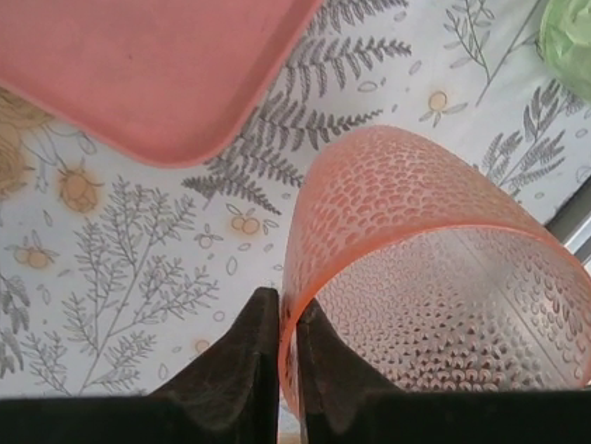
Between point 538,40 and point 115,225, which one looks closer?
point 538,40

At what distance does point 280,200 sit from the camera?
0.269 m

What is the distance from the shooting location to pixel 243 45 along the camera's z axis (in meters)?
0.234

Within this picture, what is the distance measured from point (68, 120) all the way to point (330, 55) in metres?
0.116

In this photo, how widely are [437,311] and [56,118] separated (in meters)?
0.183

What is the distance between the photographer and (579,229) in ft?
0.946

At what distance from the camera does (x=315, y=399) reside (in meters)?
0.077

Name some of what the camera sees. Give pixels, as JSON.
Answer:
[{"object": "pink glass", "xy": [441, 262]}]

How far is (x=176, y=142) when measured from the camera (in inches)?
9.83

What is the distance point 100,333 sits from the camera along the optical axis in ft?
0.969

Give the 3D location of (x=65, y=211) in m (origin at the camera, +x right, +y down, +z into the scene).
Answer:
(-0.112, -0.005, 0.264)

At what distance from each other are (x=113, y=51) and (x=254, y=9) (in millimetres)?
62

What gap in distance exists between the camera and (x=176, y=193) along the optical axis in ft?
0.865

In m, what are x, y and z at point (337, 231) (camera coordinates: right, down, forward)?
(0.010, 0.002, 0.132)

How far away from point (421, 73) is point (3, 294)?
235mm

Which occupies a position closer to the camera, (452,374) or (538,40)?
(452,374)

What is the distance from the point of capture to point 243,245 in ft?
0.913
